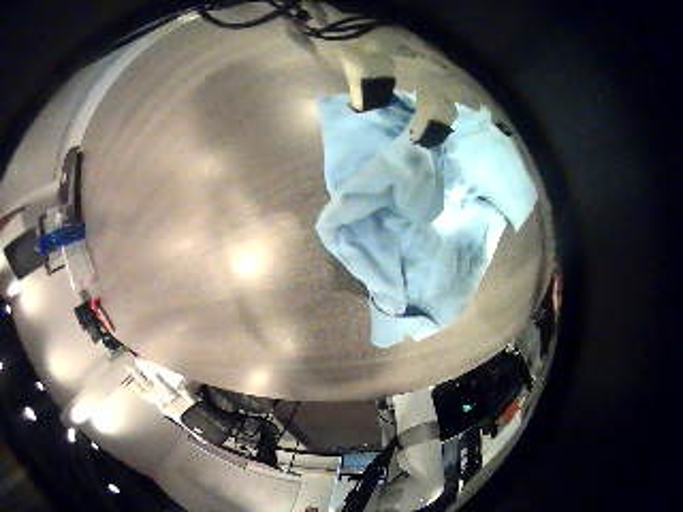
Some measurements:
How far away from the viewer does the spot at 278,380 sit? 0.25 m.
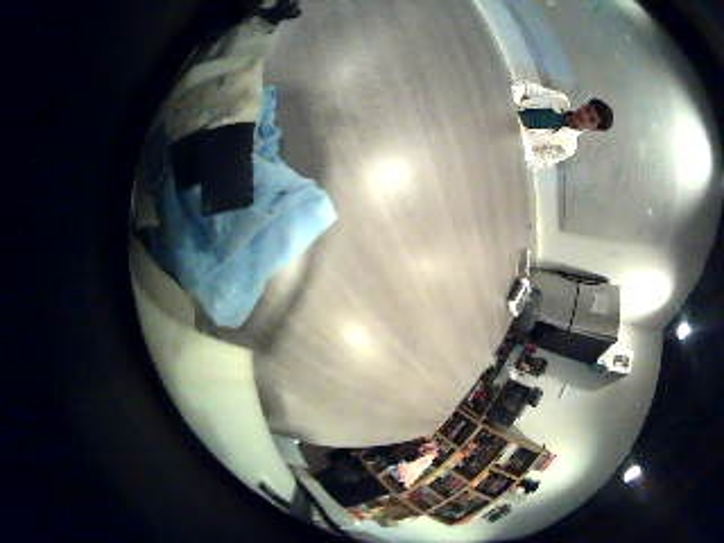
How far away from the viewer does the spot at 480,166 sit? 0.41 m.
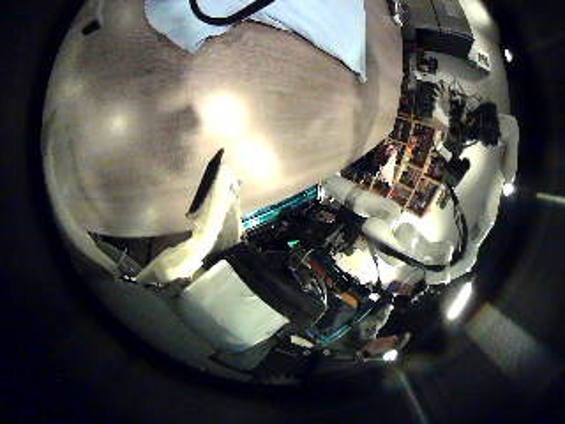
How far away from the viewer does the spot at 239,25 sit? 0.14 m.
